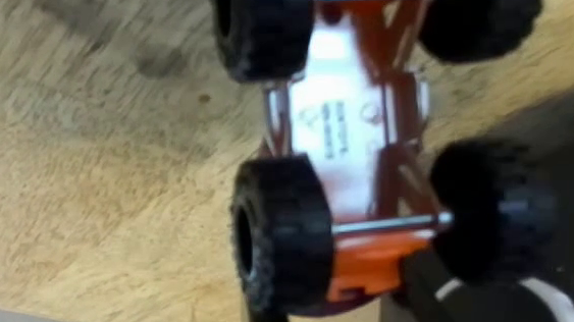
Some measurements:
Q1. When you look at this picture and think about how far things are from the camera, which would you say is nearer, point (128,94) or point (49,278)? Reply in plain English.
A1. It looks like point (128,94) is nearer.

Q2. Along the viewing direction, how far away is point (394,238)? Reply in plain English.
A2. The camera is 13.5 cm from point (394,238).

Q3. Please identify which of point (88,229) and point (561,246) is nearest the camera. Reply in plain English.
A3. It's point (561,246).

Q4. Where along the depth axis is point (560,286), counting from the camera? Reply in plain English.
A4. Maybe 19.1 cm.

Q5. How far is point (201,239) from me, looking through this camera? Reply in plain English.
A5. Its depth is about 27.9 cm.

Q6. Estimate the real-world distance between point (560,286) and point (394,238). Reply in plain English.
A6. The distance is about 7.6 cm.

